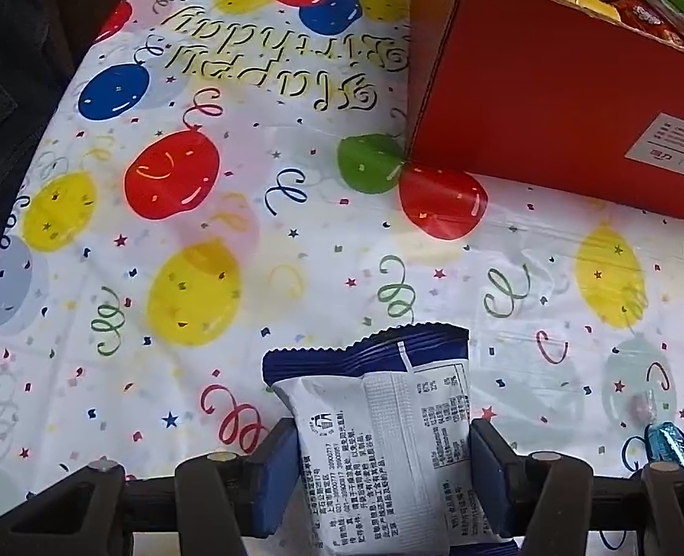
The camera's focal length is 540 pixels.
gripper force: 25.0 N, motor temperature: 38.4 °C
Q: What's the depth to the spot at pixel column 635, row 436? Reply in plain English.
A: I'd say 8.2 inches.
Q: Taking depth into account, what's the distance between the spot at pixel column 364, row 415 and the red cardboard box @ column 608, row 108? Reply in plain English.
A: approx 6.5 inches
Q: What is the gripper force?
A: 25.0 N
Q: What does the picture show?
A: A gripper is around a white and dark blue snack packet on a party tablecloth printed with balloons, with a red box of wrapped items nearby.
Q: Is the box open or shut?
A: The box is open at the top.
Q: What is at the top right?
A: A red cardboard box
